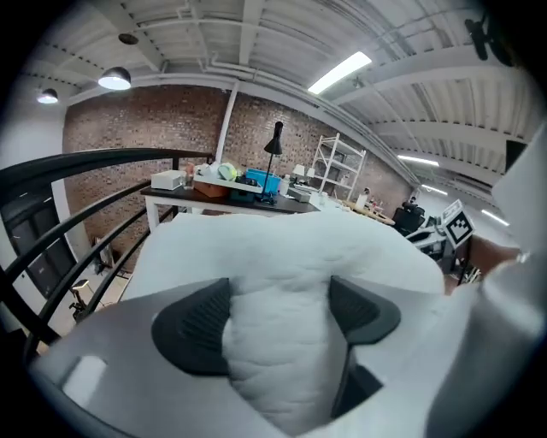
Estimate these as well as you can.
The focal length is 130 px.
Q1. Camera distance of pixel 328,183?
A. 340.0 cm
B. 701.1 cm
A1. A

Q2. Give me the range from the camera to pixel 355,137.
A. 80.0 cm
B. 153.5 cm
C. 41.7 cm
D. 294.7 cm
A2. D

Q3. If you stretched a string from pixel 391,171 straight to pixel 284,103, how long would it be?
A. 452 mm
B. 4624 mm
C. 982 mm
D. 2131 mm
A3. B

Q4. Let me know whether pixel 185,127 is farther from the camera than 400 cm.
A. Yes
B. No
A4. B

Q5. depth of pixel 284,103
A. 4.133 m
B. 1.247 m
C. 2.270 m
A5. C

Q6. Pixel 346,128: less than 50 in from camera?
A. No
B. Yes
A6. A

